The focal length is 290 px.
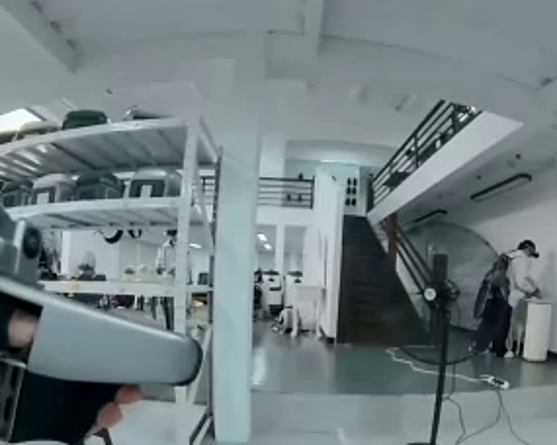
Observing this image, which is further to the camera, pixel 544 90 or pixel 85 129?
pixel 544 90

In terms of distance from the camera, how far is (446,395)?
172.9cm

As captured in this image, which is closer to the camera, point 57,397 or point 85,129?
point 57,397

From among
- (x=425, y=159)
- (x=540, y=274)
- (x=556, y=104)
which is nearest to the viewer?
(x=556, y=104)

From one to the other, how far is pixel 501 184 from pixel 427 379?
2869mm

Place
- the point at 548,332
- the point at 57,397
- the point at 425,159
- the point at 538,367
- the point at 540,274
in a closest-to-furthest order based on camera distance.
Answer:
the point at 57,397 < the point at 538,367 < the point at 548,332 < the point at 540,274 < the point at 425,159

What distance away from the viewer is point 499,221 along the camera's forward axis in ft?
13.365

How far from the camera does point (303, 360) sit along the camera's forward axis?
276.0 cm

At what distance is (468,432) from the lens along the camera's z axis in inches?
61.59

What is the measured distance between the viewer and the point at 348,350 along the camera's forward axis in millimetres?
3221

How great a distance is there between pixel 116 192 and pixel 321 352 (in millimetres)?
2587

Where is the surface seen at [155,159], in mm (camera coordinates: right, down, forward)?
(-847, -460, 2052)

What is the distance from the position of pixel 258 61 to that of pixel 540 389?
3.528 meters

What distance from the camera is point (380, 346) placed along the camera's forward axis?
136.29 inches

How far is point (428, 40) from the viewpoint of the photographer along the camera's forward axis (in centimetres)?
200.2

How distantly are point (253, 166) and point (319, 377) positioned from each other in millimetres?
1739

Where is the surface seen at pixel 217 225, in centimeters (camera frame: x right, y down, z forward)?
(-39.6, 1.3, 195.8)

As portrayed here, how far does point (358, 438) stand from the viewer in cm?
164.0

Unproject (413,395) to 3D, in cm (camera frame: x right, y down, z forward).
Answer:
(99.4, 123.6, 176.6)

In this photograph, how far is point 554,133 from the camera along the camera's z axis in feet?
8.404

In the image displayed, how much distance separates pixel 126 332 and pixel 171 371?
2.8 cm

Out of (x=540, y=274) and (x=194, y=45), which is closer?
(x=194, y=45)

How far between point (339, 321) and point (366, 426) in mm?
1945
